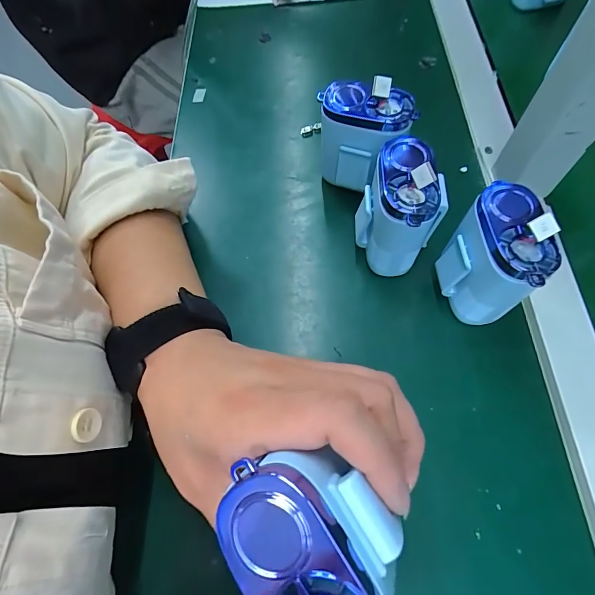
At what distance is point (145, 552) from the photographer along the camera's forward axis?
218 mm

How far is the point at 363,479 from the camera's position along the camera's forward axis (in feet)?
0.414

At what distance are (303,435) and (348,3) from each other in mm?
549

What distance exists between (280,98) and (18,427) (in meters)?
0.372

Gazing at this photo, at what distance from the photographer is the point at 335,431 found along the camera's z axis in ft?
0.407

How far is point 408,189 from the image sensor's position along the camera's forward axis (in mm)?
235

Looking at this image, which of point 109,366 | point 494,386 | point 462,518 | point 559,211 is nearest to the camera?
point 109,366

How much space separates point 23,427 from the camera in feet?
0.491

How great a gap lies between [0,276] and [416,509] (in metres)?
0.262

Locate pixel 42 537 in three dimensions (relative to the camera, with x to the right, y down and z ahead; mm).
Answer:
(-105, 98, 151)

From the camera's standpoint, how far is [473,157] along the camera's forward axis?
348 mm

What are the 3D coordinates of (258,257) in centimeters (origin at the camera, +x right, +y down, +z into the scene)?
(-3.4, -3.4, 31.5)

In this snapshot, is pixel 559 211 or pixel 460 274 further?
pixel 559 211

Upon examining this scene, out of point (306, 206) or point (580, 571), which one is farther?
point (306, 206)

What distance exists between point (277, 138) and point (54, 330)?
0.946ft

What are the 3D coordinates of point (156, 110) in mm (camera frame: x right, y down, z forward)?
(-264, -352, 690)

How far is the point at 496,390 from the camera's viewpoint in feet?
0.842

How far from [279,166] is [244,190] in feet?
0.141

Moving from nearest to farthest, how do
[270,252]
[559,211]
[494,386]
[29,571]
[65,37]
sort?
1. [29,571]
2. [494,386]
3. [270,252]
4. [559,211]
5. [65,37]

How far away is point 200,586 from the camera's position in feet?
0.698

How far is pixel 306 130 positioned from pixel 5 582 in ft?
1.234

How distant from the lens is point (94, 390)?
178mm

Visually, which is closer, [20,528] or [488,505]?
[20,528]
